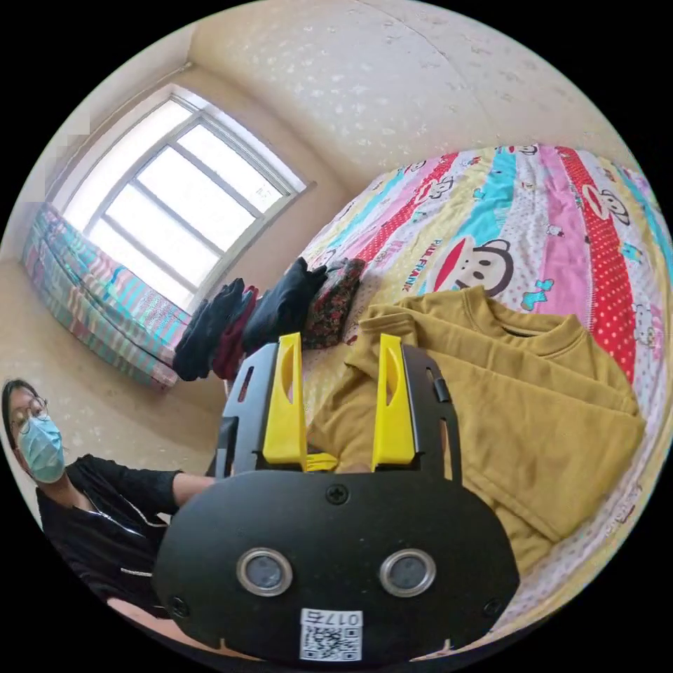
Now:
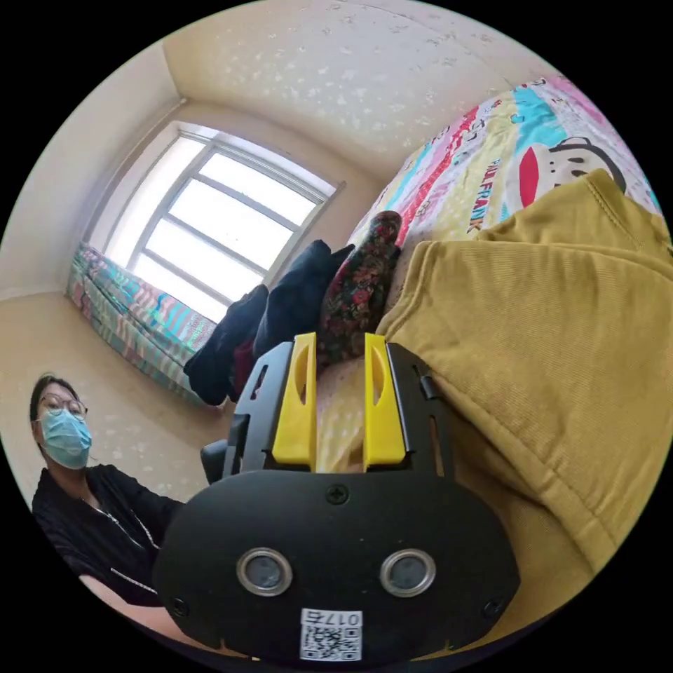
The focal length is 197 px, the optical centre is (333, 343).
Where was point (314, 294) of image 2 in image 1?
[303, 308]
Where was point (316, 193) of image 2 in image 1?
[286, 186]
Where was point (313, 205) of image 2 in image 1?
[280, 196]
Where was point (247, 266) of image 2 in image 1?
[205, 246]
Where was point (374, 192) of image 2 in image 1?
[341, 200]
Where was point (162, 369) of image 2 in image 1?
[113, 346]
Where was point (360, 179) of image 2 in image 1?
[331, 183]
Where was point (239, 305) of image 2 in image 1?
[223, 295]
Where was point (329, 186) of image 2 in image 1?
[300, 182]
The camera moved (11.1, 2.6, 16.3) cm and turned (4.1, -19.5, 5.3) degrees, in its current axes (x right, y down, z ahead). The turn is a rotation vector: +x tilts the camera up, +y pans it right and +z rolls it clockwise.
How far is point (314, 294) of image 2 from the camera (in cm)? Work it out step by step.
Match in image 1: (303, 308)
Lens distortion: small
Without the rotation = (303, 308) rotated by (-4.1, 19.5, -5.3) degrees = (368, 322)
Parallax in x = 368 - 314 = 54 px
Pixels from centre = 368 - 333 = 35 px
Depth = (focal length * move right - pixels from centre * move ahead) / parallax = (197 * 11.1 - 35 * 16.3) / 54 = (2186.7 - 570.5) / 54 = 1616.2 / 54 = 29.9 cm
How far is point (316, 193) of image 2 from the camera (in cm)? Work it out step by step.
Match in image 1: (286, 186)
Lens distortion: too large to triangulate
Depth by eye ≈ 142.6 cm
